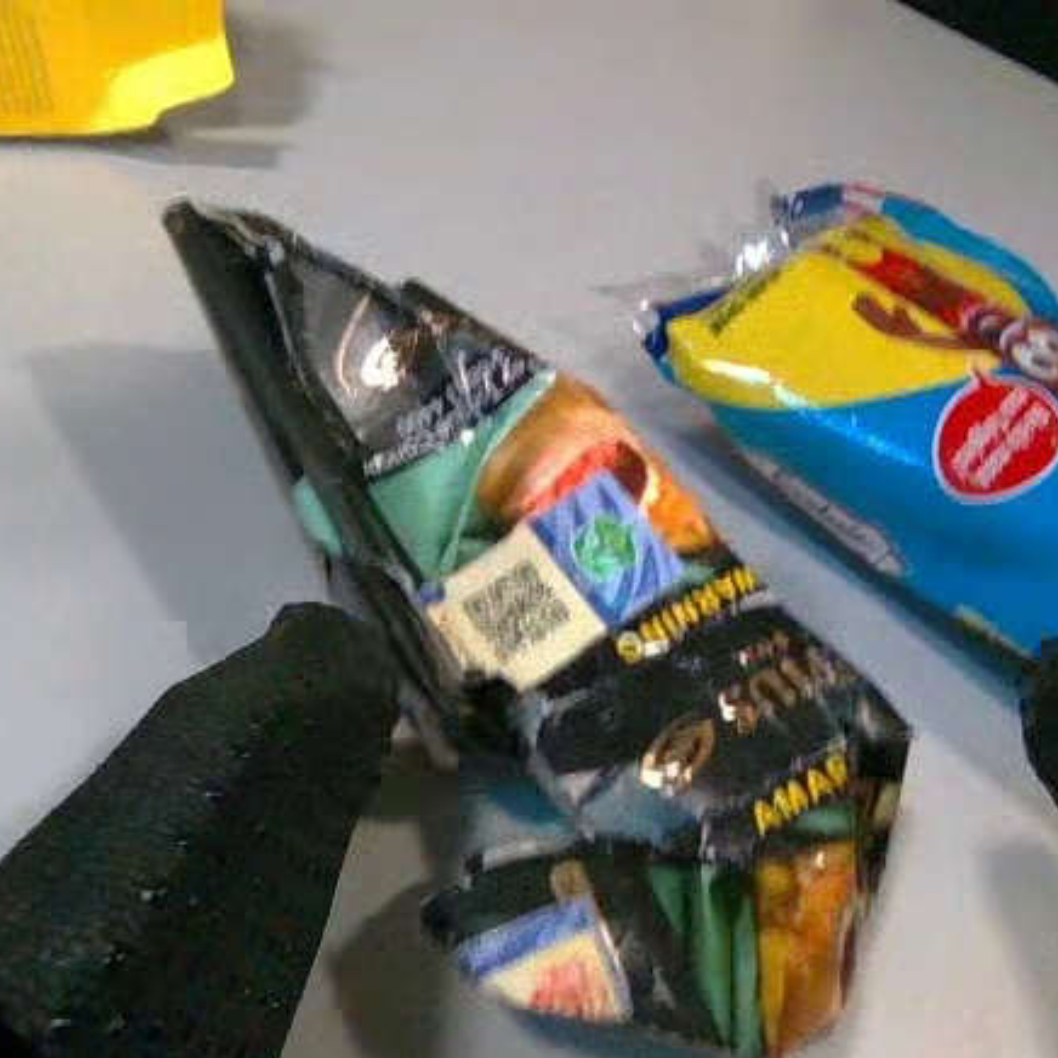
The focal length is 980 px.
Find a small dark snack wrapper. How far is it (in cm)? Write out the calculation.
Pixel: (586, 641)
Opposite edges: (224, 351), (838, 1013)
Size in the image = sqrt((838 - 224)^2 + (1013 - 351)^2) = 903 px
Real size: about 11.0 cm
Depth = focal length * real size / size in the image = 980 * 11.0 / 903 = 11.9 cm
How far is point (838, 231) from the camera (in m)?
0.191
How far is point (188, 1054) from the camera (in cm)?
6.2
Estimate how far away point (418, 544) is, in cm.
12.3
